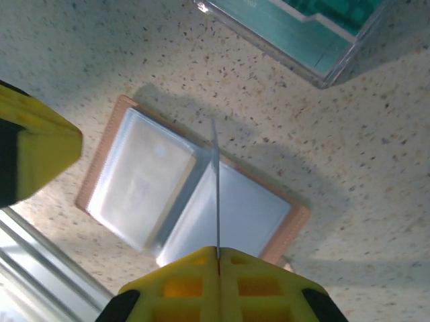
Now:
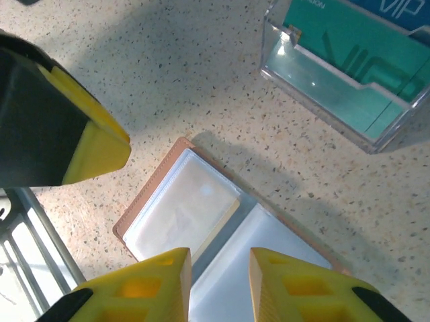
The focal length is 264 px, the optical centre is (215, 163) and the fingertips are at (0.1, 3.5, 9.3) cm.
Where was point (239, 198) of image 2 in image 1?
[194, 155]
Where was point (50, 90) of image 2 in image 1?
out of view
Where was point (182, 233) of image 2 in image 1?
[145, 197]
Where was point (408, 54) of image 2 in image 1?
out of view
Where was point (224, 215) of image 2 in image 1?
[182, 173]
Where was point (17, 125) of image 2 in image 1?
out of view
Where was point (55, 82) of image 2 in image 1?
out of view
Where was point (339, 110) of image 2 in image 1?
[286, 44]
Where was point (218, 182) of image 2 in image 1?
[169, 140]
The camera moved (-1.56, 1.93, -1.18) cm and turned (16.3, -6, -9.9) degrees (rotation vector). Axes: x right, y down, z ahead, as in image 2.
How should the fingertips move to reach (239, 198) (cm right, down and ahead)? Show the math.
Same point in image 1: (194, 155)
Lens distortion: small
With the camera's turn undone = (194, 155) rotated by (-16.3, 6, 9.9) degrees = (217, 230)
Disparity in y = 230 − 198 = 32 px
Pixels from centre = 230 − 163 = 67 px
Depth = (focal length × move down − pixels from centre × move ahead) / disparity = (264 × 1.93 − 67 × (-1.18)) / 32 = (509.52 − (-79.06)) / 32 = 588.58 / 32 = 18.4 cm
Right of the camera = (x − centre x) × depth / focal length = (239 − 215) × 18.4 / 264 = 1.7 cm
Down from the camera = (y − centre y) × depth / focal length = (198 − 163) × 18.4 / 264 = 2.4 cm
From the fingertips = (right, down, depth) − fingertips = (1.7, 2.4, 18.4) − (0.1, 3.5, 9.3) = (1.6, -1.1, 9.1) cm
Would closing now pinch that exact spot? no
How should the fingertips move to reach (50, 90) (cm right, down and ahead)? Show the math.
Same point in image 1: out of view, so can't triangulate
Estimated depth ≈ 11.3 cm
Right of the camera ≈ -7.2 cm
Down from the camera ≈ -3.2 cm
From the fingertips = (right, down, depth) − fingertips = (-7.2, -3.2, 11.3) − (0.1, 3.5, 9.3) = (-7.3, -6.7, 2.0) cm
Would closing now pinch that exact spot? no
